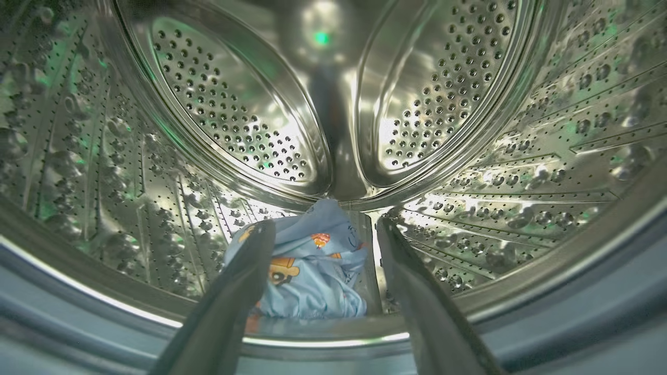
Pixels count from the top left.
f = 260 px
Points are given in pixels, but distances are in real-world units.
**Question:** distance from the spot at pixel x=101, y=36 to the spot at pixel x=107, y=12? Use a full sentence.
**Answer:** distance from the spot at pixel x=101, y=36 to the spot at pixel x=107, y=12 is roughly 25 millimetres

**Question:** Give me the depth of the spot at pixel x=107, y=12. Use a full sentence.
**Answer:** Measured from the camera, the spot at pixel x=107, y=12 is 249 millimetres away.

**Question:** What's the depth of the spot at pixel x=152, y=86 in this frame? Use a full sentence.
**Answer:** The range from the camera to the spot at pixel x=152, y=86 is 293 millimetres.

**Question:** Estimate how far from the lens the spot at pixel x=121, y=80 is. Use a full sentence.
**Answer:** Seen from the camera, the spot at pixel x=121, y=80 lies at a depth of 274 millimetres.

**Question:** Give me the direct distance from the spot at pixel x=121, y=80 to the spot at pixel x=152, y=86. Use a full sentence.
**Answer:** The distance separating the spot at pixel x=121, y=80 and the spot at pixel x=152, y=86 is roughly 30 millimetres.

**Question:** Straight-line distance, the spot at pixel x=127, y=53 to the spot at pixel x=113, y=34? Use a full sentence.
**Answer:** The spot at pixel x=127, y=53 and the spot at pixel x=113, y=34 sit about 22 millimetres from each other.

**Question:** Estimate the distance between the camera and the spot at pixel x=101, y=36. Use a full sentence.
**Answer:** The camera is separated from the spot at pixel x=101, y=36 by 254 millimetres.

